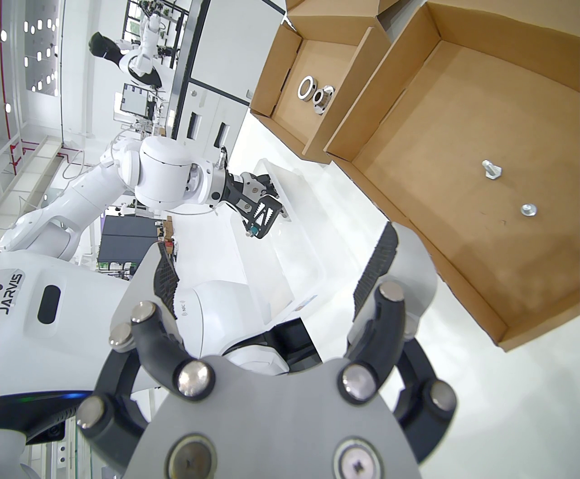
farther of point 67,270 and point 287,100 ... Point 287,100
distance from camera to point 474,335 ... 226 mm
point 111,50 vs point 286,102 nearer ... Point 286,102
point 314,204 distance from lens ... 426 mm
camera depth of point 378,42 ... 305 mm
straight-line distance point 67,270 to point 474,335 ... 632 mm
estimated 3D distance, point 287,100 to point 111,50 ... 2089 mm
